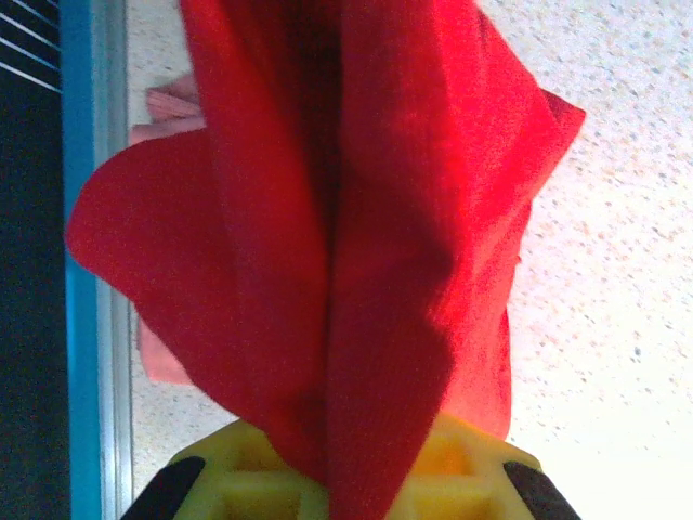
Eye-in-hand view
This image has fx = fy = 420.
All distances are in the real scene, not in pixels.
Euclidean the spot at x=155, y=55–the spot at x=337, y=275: 14.2 inches
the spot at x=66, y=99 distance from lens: 14.3 inches
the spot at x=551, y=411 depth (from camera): 12.0 inches
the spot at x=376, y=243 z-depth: 2.6 inches
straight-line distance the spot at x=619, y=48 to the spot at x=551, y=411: 10.3 inches
